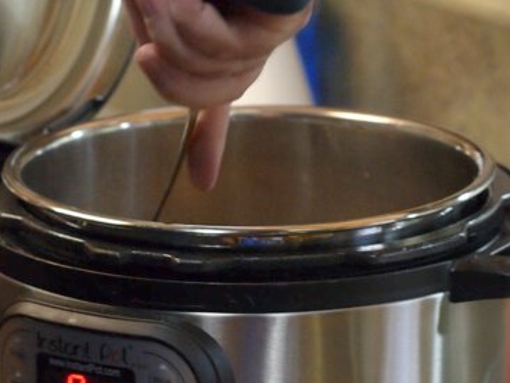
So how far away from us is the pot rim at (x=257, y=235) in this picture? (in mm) 1192 mm
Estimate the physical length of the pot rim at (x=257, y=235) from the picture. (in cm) 22.4 cm
